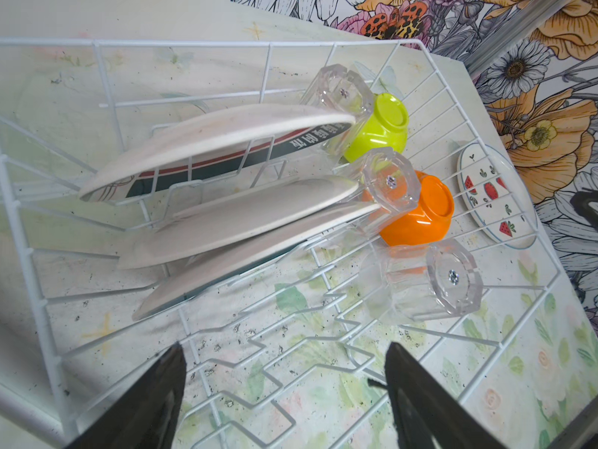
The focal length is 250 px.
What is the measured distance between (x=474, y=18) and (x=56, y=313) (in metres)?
0.872

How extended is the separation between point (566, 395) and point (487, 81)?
2.210 feet

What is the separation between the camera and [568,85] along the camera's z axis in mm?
570

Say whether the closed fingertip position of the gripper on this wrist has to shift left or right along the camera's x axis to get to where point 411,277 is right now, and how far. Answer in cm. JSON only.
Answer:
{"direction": "right", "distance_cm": 11.1}

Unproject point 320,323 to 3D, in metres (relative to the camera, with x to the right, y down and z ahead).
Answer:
(0.024, 0.105, 0.292)

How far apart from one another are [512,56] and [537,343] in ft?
2.048

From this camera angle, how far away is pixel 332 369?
0.283 m

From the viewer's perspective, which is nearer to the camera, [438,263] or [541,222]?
[438,263]

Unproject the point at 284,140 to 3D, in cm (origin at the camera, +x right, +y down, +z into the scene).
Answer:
(-0.9, -4.6, 14.7)

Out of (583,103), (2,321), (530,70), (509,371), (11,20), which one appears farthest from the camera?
(530,70)

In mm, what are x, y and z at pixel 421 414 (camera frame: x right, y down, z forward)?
(37, 54, 81)

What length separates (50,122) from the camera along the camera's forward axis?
23.5cm

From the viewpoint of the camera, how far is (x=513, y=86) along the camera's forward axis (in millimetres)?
650

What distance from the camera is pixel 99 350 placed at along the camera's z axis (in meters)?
0.204

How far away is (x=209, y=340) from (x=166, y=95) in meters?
0.267

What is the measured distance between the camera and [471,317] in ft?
1.303

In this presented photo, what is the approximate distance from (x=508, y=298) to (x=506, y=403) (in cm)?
15.2

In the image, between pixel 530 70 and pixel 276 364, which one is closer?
pixel 276 364

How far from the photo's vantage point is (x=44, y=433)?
15.9 cm

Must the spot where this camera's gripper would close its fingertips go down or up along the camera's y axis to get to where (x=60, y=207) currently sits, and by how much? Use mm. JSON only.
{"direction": "up", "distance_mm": 62}

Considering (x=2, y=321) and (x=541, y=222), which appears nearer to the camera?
(x=2, y=321)

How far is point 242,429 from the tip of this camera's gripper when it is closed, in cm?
18.3

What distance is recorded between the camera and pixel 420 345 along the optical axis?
0.342 metres

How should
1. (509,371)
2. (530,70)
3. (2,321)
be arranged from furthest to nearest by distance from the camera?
(530,70) > (509,371) > (2,321)

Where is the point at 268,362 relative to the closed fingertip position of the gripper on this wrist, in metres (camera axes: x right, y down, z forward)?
(-0.026, 0.081, 0.161)

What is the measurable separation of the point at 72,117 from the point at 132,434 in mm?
304

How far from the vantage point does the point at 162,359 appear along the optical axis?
8.3 cm
